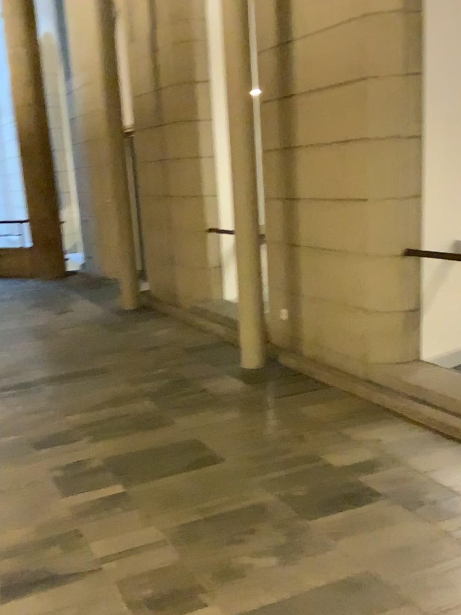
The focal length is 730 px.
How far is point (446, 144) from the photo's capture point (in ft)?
16.5

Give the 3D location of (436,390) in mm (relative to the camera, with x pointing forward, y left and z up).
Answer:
(4617, -1309, -527)

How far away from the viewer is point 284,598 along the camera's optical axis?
265 cm

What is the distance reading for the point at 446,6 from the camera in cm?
500

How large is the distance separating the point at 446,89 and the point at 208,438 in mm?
2856

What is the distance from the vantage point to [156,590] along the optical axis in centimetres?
274

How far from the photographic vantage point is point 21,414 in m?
4.85

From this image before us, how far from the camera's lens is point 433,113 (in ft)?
16.2

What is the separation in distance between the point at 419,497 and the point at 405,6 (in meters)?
3.17

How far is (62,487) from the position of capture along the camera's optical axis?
3721 mm

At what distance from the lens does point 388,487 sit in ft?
11.6

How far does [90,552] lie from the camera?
3050mm

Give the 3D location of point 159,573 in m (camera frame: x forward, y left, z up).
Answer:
(2.86, 0.28, -1.06)

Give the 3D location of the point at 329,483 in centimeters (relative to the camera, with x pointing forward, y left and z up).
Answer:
(360, -49, -88)
